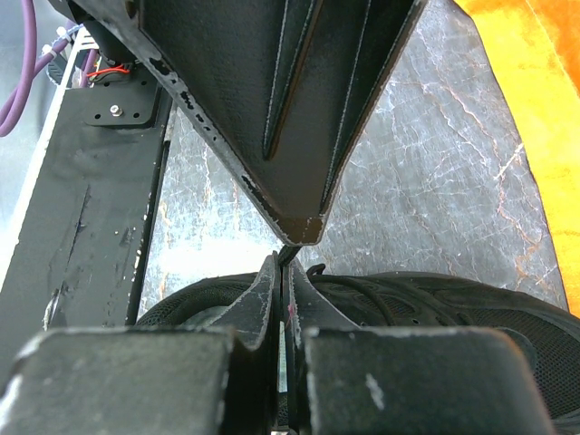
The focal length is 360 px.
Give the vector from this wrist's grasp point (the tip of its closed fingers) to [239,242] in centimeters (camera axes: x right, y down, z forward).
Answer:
(-3.9, -0.1, 14.7)

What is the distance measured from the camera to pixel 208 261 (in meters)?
0.292

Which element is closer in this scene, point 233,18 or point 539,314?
point 233,18

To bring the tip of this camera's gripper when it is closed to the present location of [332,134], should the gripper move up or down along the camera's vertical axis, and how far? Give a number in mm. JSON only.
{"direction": "up", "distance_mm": 44}

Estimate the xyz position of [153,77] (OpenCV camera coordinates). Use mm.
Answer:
(-137, -143, 357)

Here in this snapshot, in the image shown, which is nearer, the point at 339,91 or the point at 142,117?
the point at 339,91

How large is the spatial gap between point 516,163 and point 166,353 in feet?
1.118

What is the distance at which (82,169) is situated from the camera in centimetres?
33.3

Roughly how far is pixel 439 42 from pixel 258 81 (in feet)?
1.136

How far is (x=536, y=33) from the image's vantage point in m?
0.310

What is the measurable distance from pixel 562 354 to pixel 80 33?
532mm

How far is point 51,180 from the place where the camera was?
0.332 metres

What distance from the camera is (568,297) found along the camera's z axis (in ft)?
0.834

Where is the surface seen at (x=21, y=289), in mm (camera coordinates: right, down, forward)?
(-224, 60, 294)

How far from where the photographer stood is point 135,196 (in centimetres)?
32.0

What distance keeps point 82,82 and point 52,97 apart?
35mm

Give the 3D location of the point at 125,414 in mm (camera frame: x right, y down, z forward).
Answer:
(-14, 17, 30)

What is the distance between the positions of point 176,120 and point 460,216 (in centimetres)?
27.5

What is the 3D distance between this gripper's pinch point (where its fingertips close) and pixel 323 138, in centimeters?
6.7

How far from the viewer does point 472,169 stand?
0.300 metres

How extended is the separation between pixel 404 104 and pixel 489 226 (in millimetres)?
134

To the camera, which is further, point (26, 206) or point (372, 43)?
point (26, 206)

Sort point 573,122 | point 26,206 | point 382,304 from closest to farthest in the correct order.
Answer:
1. point 382,304
2. point 573,122
3. point 26,206

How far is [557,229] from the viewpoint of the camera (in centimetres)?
27.0

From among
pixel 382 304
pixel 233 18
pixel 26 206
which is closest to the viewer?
pixel 233 18

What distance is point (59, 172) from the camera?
33.4cm

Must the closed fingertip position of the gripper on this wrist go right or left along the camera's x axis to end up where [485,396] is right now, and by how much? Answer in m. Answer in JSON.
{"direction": "right", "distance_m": 0.019}
